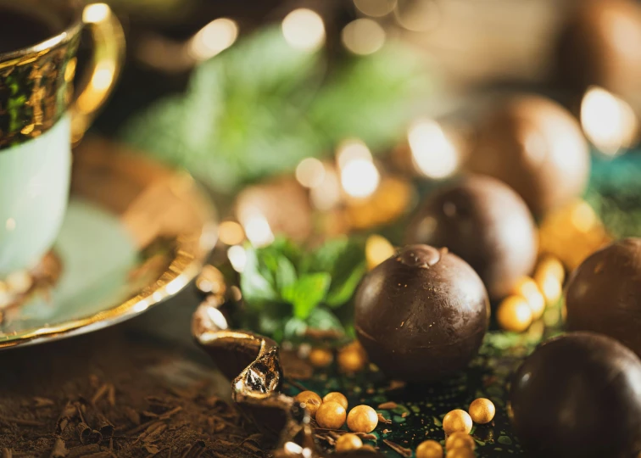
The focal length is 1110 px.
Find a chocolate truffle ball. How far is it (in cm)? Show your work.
Pixel: (420, 313)
Endpoints: (380, 367), (463, 260)
Apparent span = sqrt((463 - 380)^2 + (367 - 260)^2) = 135 px
Real span ≈ 3.0 cm
Depth = focal length * real span / apparent span = 1110 * 3.0 / 135 = 24.7 cm
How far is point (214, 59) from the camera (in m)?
0.343
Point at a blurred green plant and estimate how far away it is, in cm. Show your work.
Pixel: (279, 108)
Endpoints: (124, 138), (429, 80)
Apparent span = sqrt((429 - 124)^2 + (138 - 80)^2) = 310 px
Real span ≈ 9.8 cm
Depth = focal length * real span / apparent span = 1110 * 9.8 / 310 = 35.1 cm
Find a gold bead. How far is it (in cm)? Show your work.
Pixel: (531, 296)
Endpoints: (521, 279), (542, 315)
Apparent span = sqrt((542 - 521)^2 + (315 - 279)^2) = 42 px
Real span ≈ 1.1 cm
Depth = focal length * real span / apparent span = 1110 * 1.1 / 42 = 29.1 cm
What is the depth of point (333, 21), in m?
0.372
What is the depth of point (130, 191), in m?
0.300
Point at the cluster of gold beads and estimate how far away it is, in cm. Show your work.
Pixel: (339, 416)
Endpoints: (298, 394), (370, 432)
Apparent span = sqrt((370 - 298)^2 + (432 - 394)^2) = 81 px
Real span ≈ 1.7 cm
Depth = focal length * real span / apparent span = 1110 * 1.7 / 81 = 23.3 cm
